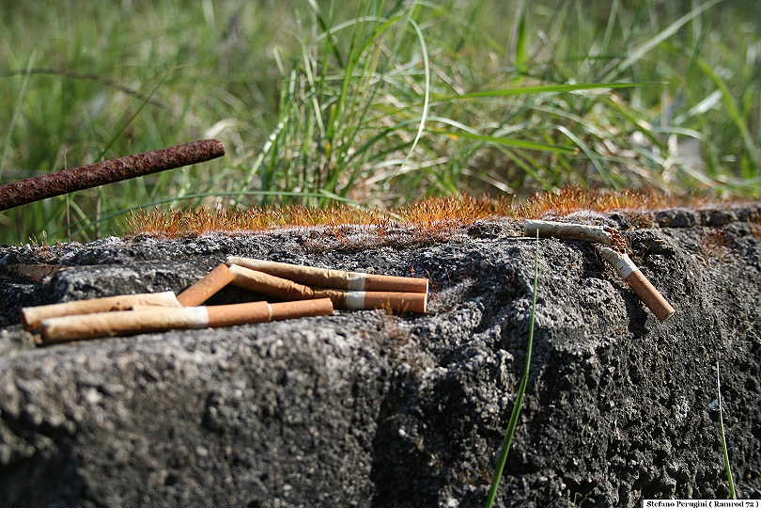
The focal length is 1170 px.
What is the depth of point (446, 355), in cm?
33.6
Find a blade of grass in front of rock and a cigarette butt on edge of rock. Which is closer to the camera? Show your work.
Blade of grass in front of rock: pixel (723, 439), depth ≈ 35.9 cm
Cigarette butt on edge of rock: pixel (176, 318), depth ≈ 31.7 cm
Compare the depths: 31.7 < 35.9
Answer: cigarette butt on edge of rock
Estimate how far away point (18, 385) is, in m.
0.277
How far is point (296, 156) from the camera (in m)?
0.536
